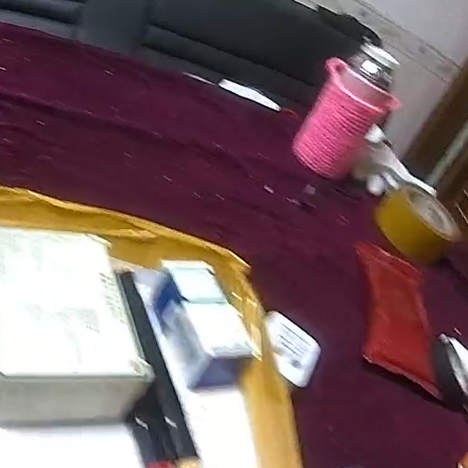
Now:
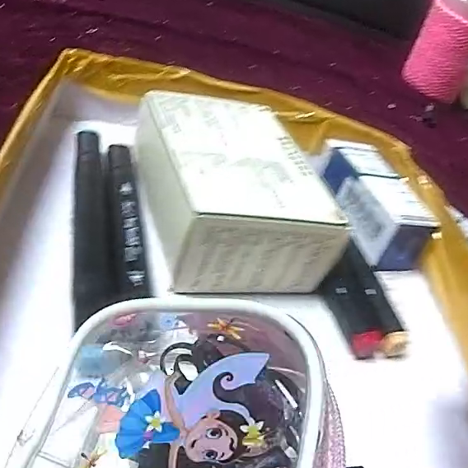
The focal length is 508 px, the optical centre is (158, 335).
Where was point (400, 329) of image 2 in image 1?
[194, 455]
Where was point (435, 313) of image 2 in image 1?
[245, 429]
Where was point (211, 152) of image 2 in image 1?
[29, 304]
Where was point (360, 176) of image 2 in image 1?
[185, 303]
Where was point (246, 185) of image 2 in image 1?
[53, 340]
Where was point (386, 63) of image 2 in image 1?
[280, 136]
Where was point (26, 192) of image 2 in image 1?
out of view
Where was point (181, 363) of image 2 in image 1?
out of view
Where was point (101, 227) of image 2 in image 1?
out of view
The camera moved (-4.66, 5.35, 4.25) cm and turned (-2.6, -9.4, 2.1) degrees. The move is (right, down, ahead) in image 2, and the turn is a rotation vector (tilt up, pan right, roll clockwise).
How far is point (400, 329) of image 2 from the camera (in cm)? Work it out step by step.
Same point in image 1: (194, 455)
Lens distortion: too large to triangulate
Depth ≈ 21.3 cm
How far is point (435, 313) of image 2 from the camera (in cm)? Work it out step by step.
Same point in image 1: (245, 429)
Lens distortion: too large to triangulate
Depth ≈ 24.6 cm
